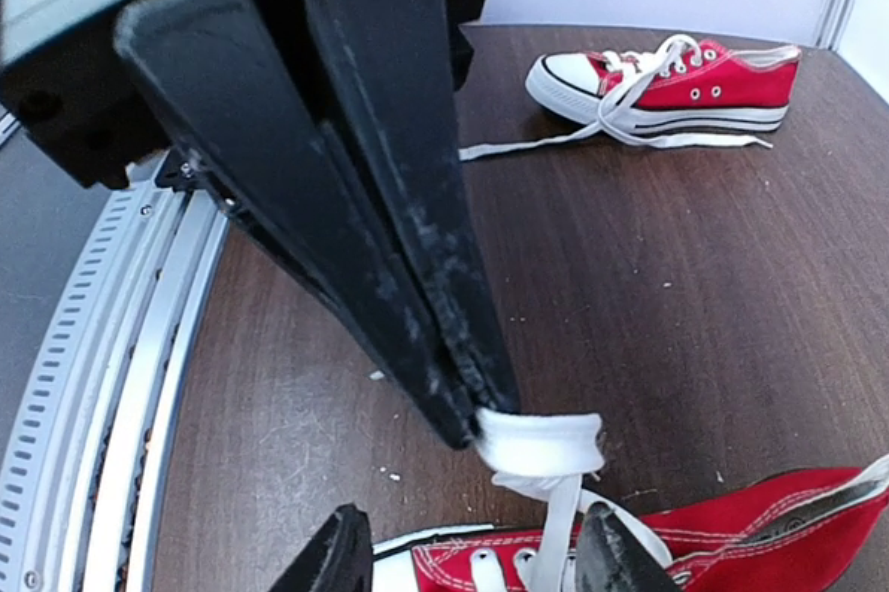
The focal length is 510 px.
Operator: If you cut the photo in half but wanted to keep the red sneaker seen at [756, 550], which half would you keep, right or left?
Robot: right
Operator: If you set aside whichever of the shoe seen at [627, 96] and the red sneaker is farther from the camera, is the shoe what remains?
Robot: no
